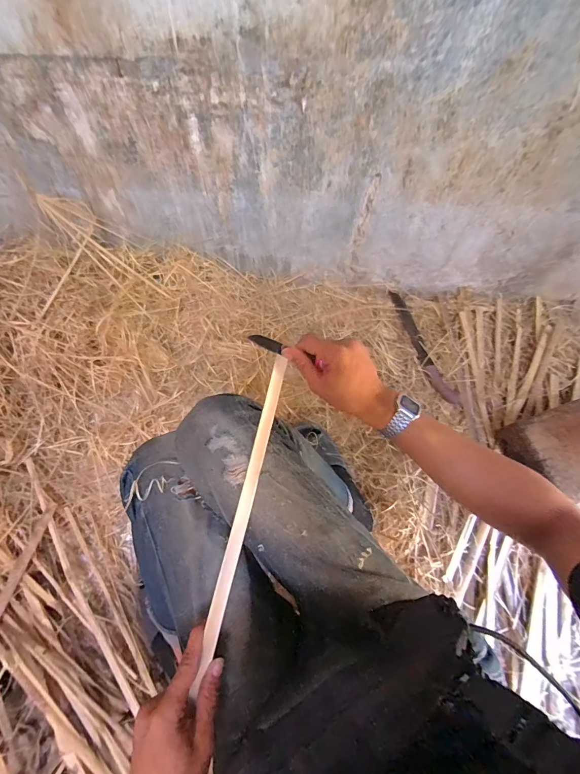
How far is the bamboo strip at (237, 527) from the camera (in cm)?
40.5
